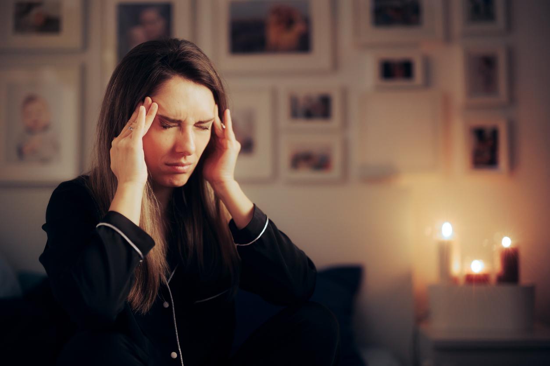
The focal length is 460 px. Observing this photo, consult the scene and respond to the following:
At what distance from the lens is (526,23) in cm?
235

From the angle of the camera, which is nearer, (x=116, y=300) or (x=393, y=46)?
(x=116, y=300)

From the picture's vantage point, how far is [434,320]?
2041mm

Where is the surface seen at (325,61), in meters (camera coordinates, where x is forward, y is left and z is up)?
(2.34, -0.26, 0.62)

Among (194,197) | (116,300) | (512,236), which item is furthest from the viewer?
(512,236)

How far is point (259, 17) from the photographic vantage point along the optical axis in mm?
2375

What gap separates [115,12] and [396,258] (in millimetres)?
1908

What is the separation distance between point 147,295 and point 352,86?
5.16ft

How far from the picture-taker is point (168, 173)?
49.6 inches

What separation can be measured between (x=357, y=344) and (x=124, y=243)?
5.10 ft

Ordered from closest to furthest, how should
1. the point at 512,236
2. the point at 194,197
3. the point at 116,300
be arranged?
the point at 116,300, the point at 194,197, the point at 512,236

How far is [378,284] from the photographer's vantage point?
224 cm

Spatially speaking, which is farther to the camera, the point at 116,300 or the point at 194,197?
the point at 194,197

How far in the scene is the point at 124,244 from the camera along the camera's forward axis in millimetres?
1047

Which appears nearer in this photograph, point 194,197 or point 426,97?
point 194,197

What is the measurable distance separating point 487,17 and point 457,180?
852mm

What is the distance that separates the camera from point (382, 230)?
226cm

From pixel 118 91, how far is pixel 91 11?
4.67 ft

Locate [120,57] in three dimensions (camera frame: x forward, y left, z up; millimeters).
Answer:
(2355, 796, 649)

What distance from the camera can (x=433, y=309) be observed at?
80.6 inches

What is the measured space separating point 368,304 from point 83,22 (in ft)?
6.73

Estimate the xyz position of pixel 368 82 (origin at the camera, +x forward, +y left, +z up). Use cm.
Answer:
(232, -48, 51)

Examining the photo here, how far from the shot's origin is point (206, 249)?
4.61 ft
